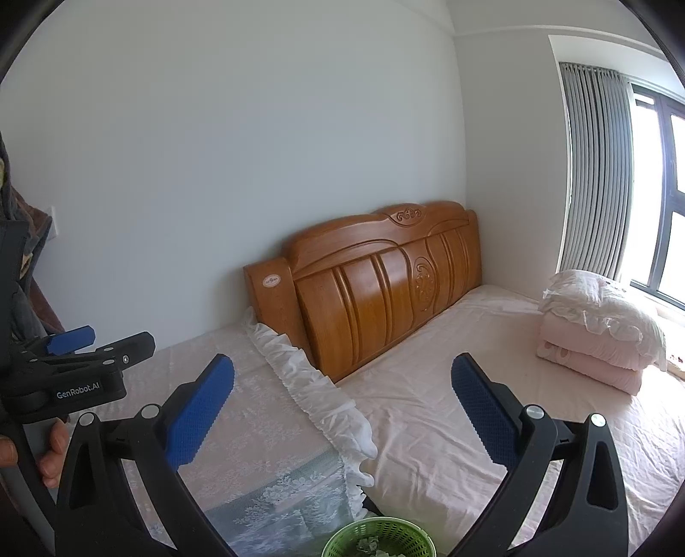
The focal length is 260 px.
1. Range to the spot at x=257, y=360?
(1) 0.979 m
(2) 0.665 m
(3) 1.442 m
(2)
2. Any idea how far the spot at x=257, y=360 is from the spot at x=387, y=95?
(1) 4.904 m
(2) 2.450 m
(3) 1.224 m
(3)
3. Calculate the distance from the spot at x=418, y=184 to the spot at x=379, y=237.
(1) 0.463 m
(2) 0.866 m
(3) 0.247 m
(1)
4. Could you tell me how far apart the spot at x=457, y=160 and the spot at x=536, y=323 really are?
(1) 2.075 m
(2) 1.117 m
(2)
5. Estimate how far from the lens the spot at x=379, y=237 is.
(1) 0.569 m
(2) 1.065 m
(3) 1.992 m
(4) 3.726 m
(2)
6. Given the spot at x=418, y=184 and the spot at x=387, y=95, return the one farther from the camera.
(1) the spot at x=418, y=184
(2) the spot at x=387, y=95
(1)
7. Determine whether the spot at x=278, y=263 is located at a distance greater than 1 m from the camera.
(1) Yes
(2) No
(2)
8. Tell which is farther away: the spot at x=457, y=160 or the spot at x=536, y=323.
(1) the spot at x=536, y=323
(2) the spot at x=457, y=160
(2)
